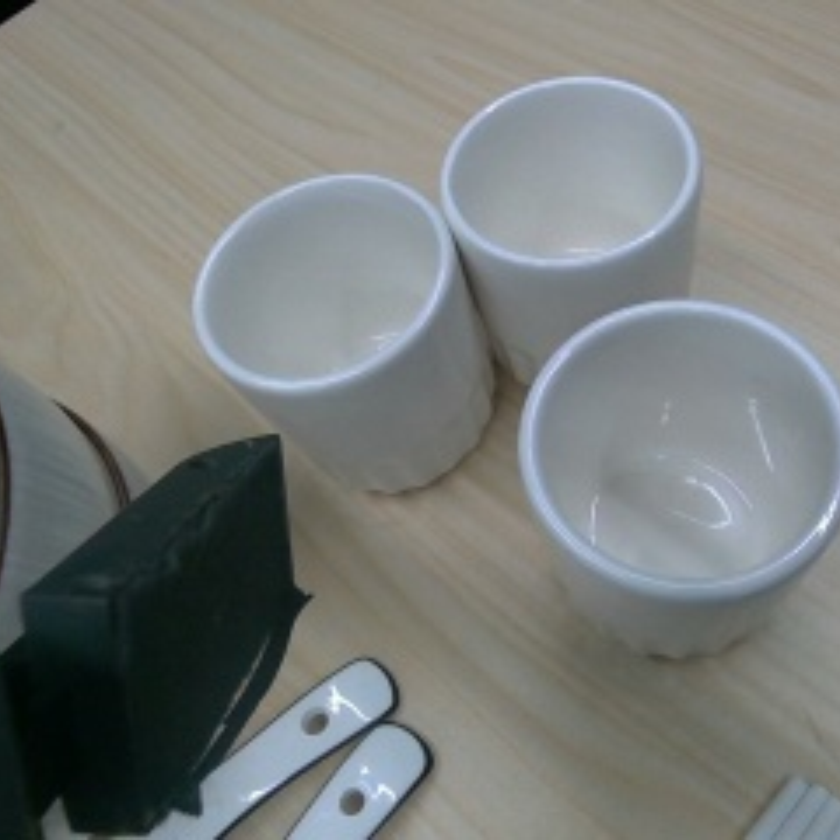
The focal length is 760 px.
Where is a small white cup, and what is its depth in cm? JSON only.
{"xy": [687, 439], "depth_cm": 19.7}
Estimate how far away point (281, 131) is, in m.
0.300
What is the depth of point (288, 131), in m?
0.300
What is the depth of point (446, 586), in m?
0.207
